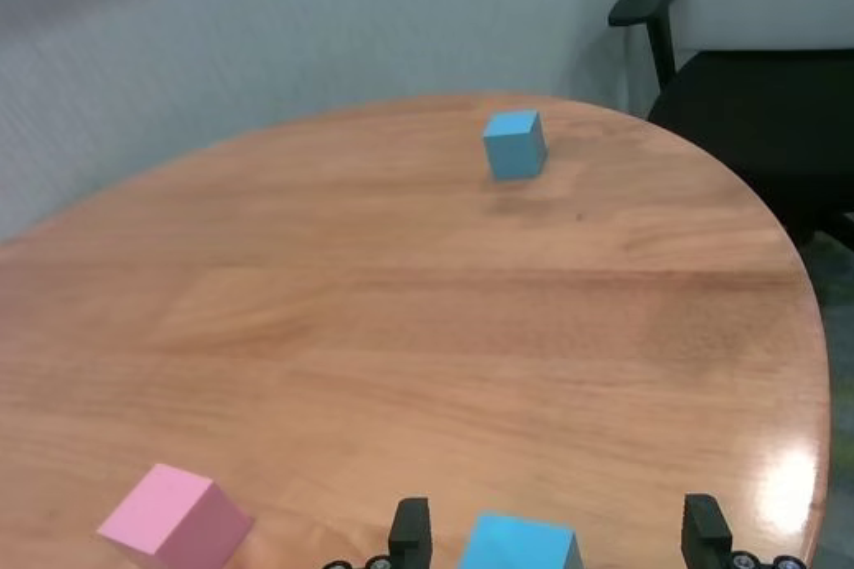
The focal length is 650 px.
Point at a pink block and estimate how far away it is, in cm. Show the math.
Pixel: (178, 525)
Edges: (134, 490), (225, 560)
Size in pixels = √((225 - 134)² + (560 - 490)²) = 115 px
True size ≈ 4.1 cm
Distance from the camera = focal length × true size / size in pixels = 650 × 4.1 / 115 = 23.2 cm
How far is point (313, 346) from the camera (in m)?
0.322
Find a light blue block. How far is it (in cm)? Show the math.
Pixel: (514, 138)
Edges: (511, 111), (518, 178)
Size in pixels = √((518 - 511)² + (178 - 111)²) = 67 px
True size ≈ 4.0 cm
Distance from the camera = focal length × true size / size in pixels = 650 × 4.0 / 67 = 38.8 cm
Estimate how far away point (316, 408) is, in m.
0.287
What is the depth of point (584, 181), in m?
0.383
